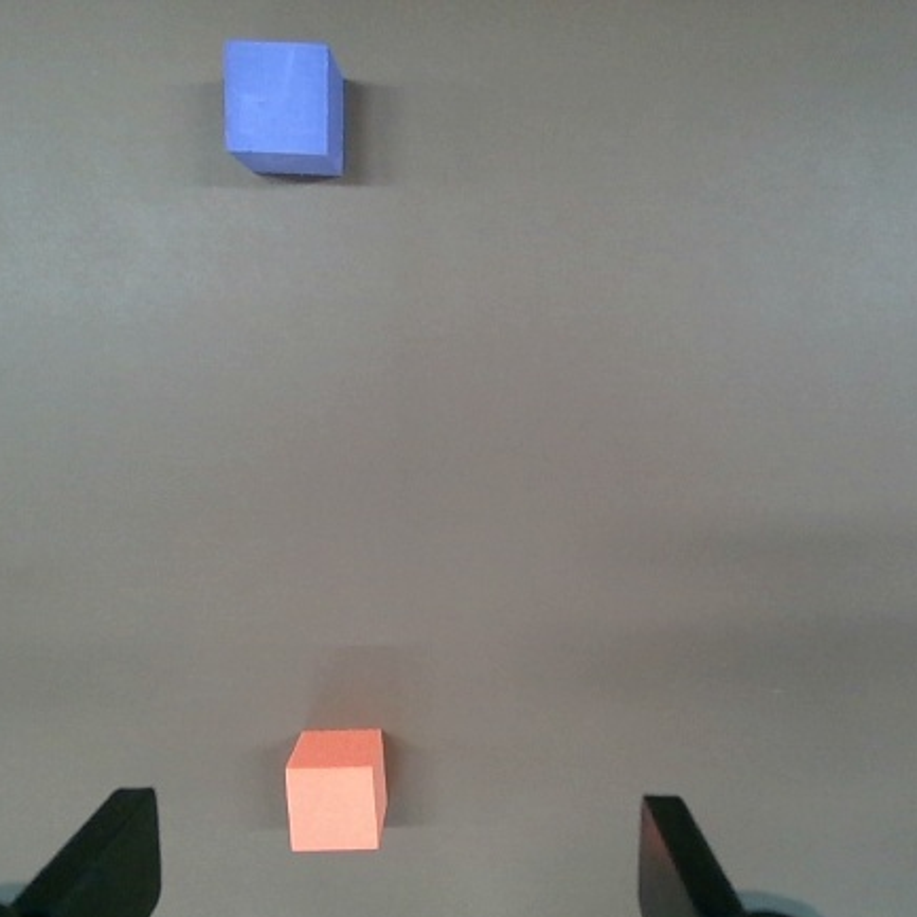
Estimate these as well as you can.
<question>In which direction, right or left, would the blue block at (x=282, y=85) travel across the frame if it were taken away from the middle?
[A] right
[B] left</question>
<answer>B</answer>
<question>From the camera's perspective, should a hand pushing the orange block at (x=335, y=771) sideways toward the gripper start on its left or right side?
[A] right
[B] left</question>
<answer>B</answer>
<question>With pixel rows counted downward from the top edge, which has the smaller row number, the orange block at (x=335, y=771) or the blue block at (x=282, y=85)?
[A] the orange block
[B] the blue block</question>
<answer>B</answer>
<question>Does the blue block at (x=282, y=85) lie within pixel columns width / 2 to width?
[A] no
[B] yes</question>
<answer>A</answer>
